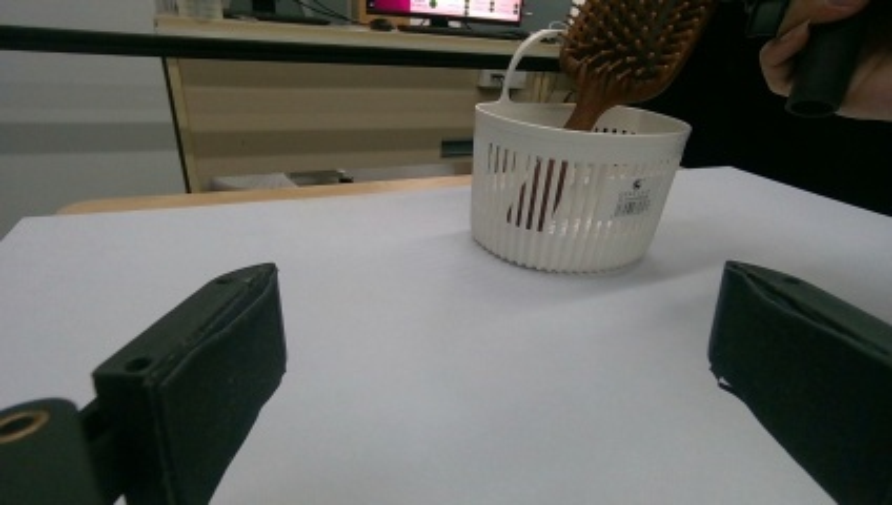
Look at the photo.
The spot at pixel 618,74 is 13 cm above the table.
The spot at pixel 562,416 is 0 cm above the table.
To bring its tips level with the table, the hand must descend 10 cm.
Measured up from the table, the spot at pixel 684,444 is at 0 cm.
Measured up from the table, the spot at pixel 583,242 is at 3 cm.
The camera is 15 cm above the table.
